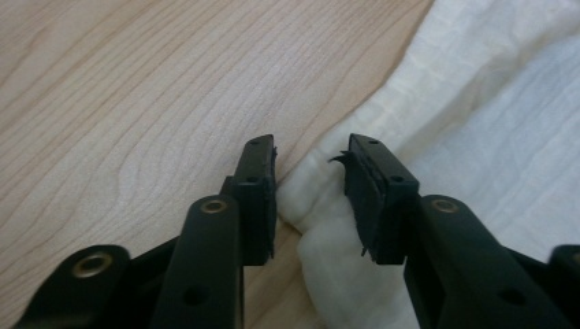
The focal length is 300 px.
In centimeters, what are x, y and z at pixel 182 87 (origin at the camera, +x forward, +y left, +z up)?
(12.0, 4.4, 3.1)

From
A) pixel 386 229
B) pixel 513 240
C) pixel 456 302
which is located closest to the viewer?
pixel 456 302

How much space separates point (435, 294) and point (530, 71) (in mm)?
109

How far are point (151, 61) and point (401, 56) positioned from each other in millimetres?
103

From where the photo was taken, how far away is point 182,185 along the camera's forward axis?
112mm

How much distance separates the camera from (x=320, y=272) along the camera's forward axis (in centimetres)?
9.7

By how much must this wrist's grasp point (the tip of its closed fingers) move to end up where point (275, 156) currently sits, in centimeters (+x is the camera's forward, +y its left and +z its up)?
(0.0, 1.5, 0.5)

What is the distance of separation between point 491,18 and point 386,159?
92mm

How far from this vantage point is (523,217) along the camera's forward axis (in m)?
0.108

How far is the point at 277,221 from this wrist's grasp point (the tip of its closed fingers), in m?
0.024

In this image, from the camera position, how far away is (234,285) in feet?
0.170

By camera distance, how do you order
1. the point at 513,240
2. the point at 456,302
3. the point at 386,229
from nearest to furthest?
1. the point at 456,302
2. the point at 386,229
3. the point at 513,240

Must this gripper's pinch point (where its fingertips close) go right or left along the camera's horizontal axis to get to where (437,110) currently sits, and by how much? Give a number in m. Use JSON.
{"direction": "right", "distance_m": 0.047}

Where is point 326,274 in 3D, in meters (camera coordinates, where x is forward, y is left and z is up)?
(0.095, -0.011, -0.035)

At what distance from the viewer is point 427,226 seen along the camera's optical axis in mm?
65

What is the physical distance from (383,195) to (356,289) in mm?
36

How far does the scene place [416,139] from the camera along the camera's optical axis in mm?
111

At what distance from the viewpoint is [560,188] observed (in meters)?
0.110

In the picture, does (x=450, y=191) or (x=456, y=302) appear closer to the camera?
(x=456, y=302)

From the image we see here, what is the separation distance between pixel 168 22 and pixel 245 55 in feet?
0.121

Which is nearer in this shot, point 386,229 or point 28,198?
point 386,229

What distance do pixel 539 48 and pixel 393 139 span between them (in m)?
0.079

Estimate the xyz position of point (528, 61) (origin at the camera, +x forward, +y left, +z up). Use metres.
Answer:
(0.120, -0.097, 0.042)

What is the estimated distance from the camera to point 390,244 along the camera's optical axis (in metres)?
0.078

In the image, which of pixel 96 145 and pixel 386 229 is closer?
pixel 386 229

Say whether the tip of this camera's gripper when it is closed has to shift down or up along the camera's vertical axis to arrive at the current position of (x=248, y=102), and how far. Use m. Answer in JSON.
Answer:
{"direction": "up", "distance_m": 0.027}

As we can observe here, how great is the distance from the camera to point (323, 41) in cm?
12.3
